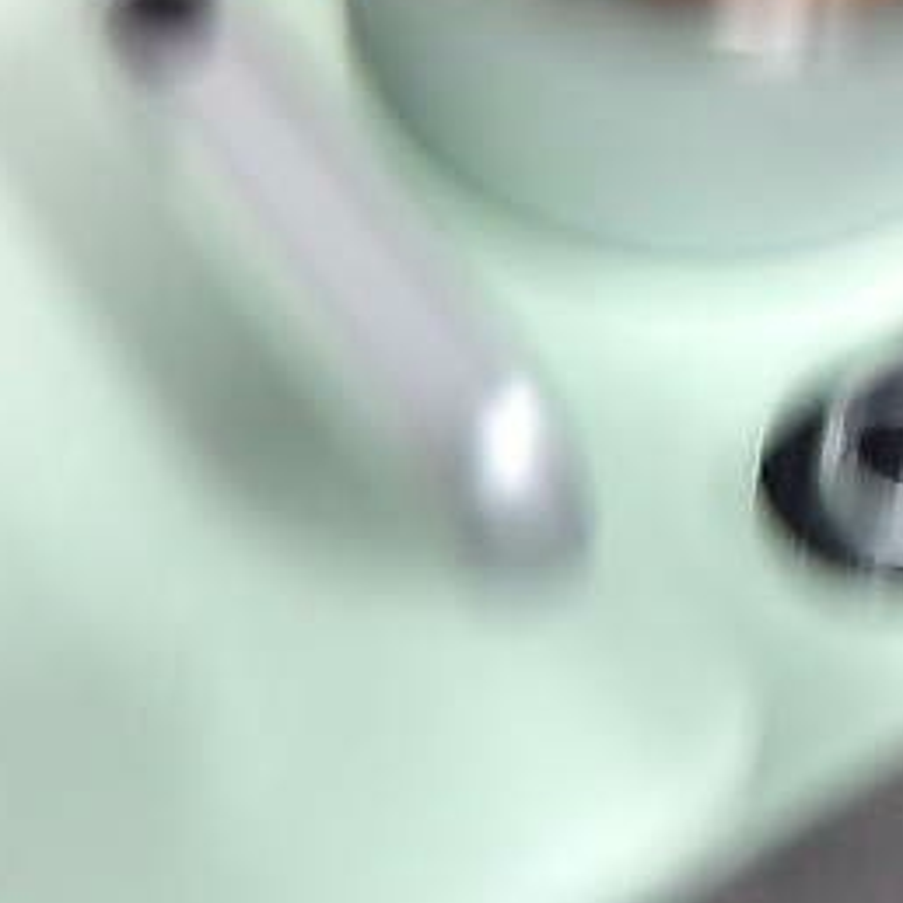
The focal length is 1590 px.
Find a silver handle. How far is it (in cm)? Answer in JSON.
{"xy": [449, 383], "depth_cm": 24.2}
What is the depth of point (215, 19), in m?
0.271
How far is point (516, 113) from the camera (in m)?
0.285
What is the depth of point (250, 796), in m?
0.263
